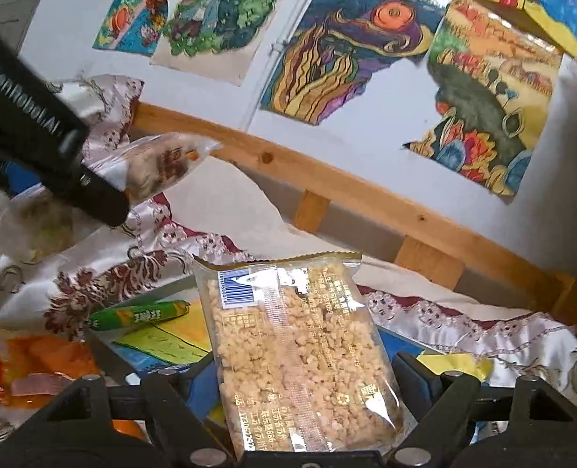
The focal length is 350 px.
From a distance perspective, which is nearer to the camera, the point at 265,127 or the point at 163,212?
the point at 163,212

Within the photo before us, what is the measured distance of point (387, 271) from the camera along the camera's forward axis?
1.727 ft

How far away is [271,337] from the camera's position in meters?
0.129

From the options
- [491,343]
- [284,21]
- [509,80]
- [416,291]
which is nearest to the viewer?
[491,343]

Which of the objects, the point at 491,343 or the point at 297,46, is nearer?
the point at 491,343

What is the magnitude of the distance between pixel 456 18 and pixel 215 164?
1.814 ft

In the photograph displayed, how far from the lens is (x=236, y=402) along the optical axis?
0.358ft

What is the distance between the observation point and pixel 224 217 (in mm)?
558

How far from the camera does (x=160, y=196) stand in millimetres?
534

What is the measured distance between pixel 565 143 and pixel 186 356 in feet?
2.425

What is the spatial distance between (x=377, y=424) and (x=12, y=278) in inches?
13.83

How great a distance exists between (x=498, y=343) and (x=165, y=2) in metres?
0.985

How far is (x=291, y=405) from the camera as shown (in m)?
0.111

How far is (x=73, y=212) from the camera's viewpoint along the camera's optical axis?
13.8 cm

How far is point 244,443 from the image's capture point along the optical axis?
0.324 feet

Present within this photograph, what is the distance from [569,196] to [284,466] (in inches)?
29.13

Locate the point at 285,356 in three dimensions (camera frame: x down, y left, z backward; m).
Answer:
(0.045, 0.001, -0.124)

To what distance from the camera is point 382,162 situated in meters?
0.625

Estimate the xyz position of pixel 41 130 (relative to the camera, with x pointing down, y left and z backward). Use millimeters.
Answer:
(-35, 77, -86)

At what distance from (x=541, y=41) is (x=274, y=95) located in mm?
576

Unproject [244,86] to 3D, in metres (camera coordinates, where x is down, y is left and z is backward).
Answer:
(-0.305, 0.093, -0.669)

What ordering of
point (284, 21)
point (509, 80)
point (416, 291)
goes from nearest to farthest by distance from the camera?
point (416, 291)
point (509, 80)
point (284, 21)

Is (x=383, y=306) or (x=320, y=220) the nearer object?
(x=383, y=306)
